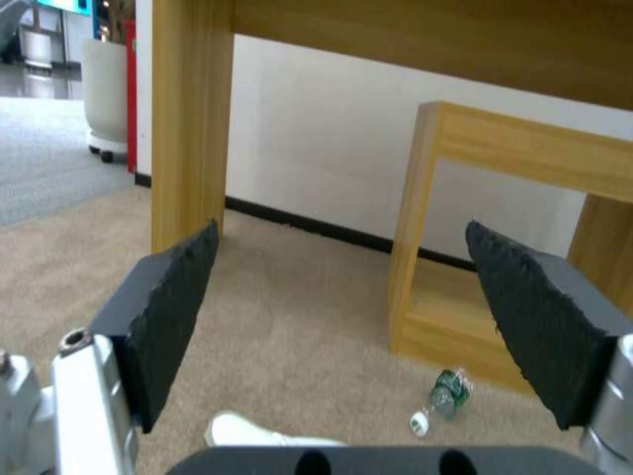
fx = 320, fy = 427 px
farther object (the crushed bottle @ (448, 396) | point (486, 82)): Point (486, 82).
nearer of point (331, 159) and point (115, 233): Point (115, 233).
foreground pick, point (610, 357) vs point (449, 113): Point (610, 357).
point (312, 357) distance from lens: 31.2 in.
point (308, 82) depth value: 55.0 in.
